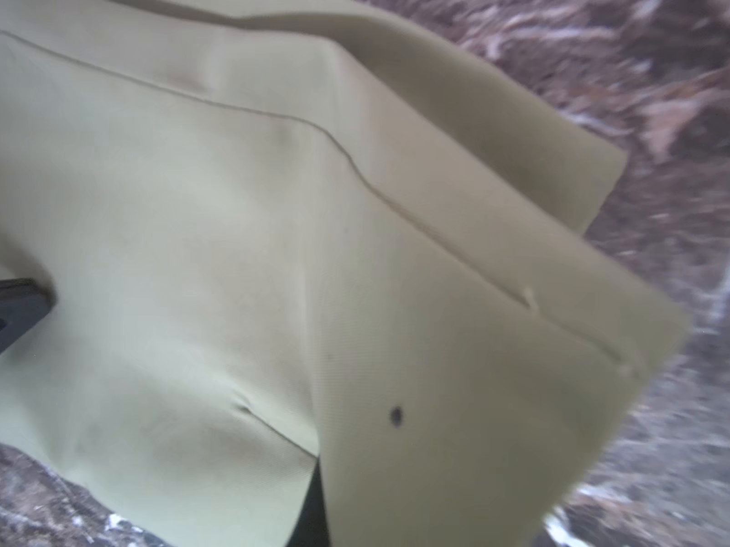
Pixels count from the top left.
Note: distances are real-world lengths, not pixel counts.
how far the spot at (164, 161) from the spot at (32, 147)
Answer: About 6.4 cm apart.
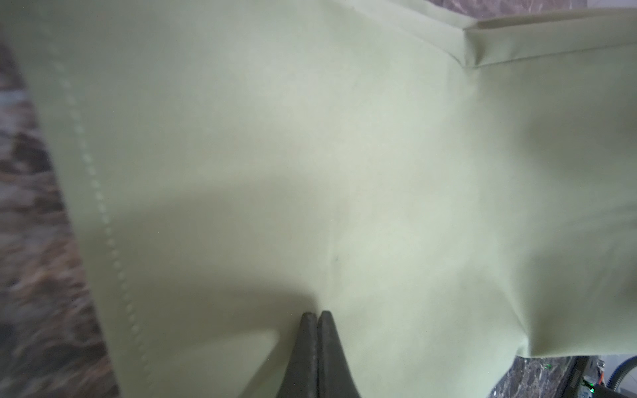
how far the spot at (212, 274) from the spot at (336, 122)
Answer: About 7.2 cm apart.
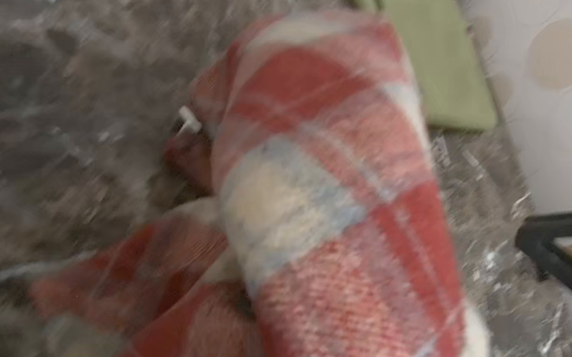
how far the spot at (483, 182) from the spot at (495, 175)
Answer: About 4.5 cm apart.
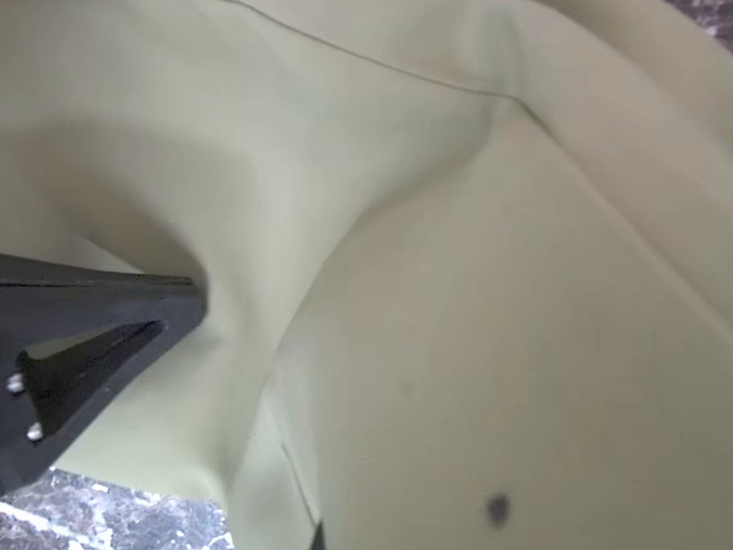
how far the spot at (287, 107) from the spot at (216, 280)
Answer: About 6.8 cm apart.
